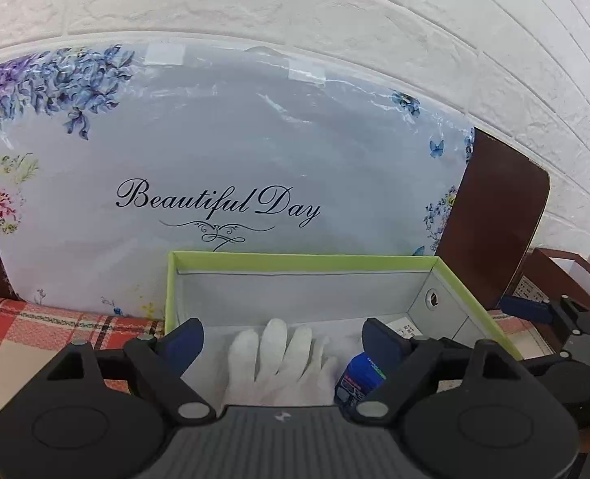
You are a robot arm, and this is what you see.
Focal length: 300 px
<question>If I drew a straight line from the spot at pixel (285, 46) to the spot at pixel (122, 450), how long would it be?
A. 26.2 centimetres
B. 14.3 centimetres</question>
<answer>A</answer>
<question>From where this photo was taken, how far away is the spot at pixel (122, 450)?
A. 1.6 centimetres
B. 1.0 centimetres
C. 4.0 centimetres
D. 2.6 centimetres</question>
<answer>C</answer>
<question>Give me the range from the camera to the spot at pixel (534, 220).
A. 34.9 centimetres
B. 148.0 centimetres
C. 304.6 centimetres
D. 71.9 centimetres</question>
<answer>A</answer>
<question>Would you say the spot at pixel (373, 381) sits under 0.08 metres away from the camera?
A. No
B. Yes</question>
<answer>A</answer>
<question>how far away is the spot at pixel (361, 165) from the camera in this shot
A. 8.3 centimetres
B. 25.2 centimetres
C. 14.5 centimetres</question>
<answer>B</answer>
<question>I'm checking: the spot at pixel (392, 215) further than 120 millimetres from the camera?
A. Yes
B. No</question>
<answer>A</answer>
